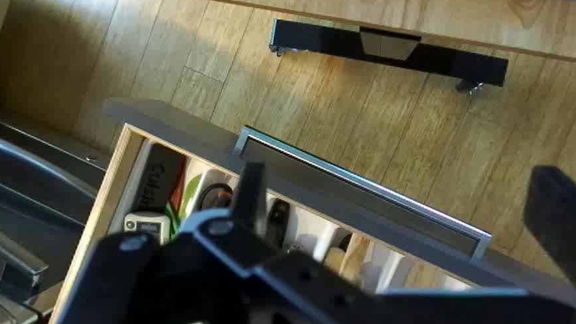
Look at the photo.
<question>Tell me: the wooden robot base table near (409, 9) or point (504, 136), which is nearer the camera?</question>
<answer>The wooden robot base table near (409, 9)</answer>
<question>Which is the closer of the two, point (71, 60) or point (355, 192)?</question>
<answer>Point (355, 192)</answer>
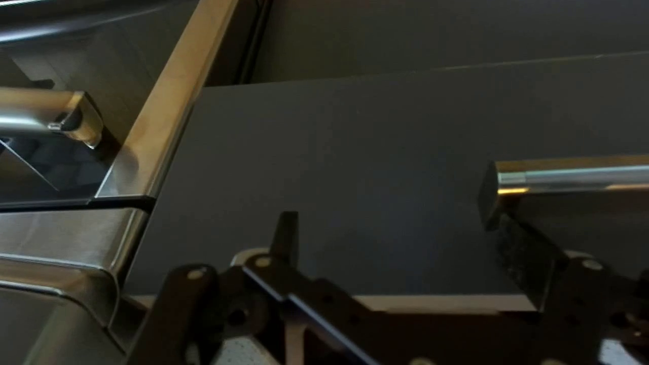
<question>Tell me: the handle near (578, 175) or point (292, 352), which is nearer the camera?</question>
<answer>Point (292, 352)</answer>
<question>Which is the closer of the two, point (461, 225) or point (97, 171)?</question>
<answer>Point (461, 225)</answer>
